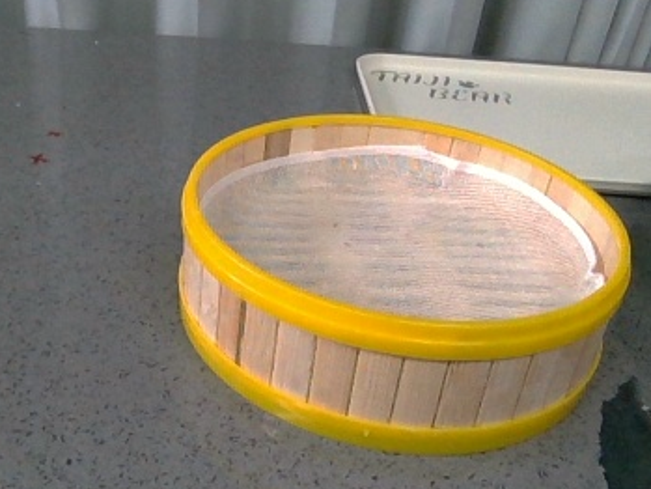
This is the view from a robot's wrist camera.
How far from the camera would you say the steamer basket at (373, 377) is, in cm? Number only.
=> 29.9
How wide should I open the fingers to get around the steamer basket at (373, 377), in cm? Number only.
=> 18.4
